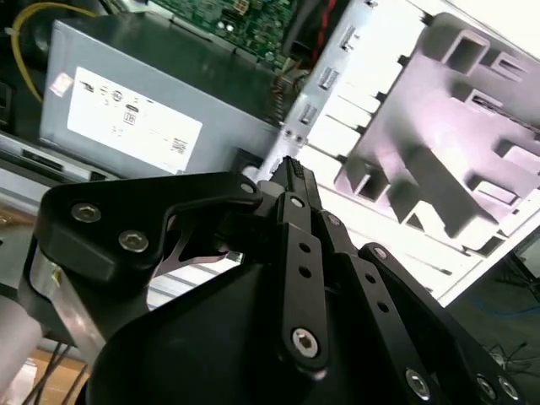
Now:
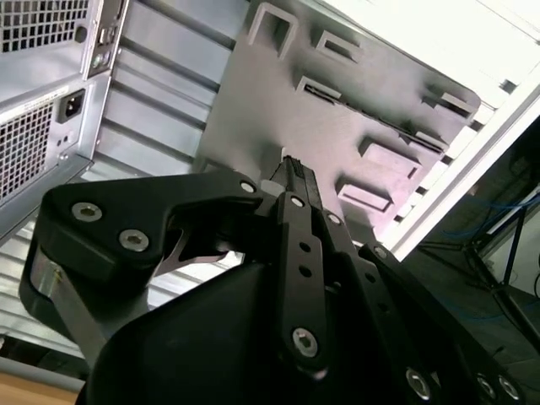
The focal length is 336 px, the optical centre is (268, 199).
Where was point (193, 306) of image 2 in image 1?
on the gripper
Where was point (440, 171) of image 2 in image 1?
out of view
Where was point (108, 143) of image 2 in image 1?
hidden
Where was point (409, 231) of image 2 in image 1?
[523, 223]
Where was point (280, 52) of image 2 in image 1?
[468, 69]
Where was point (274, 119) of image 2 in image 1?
[429, 125]
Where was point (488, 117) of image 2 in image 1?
out of view
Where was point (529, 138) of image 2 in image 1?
out of view
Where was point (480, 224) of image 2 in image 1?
hidden
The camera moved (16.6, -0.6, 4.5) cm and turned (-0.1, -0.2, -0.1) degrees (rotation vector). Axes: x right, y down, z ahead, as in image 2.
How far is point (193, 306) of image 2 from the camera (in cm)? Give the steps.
Match in image 1: it moves with the camera, so can't triangulate
Depth: about 7.0 cm
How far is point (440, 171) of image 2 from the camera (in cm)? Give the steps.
Match in image 1: out of view, so can't triangulate
Depth: about 33.4 cm
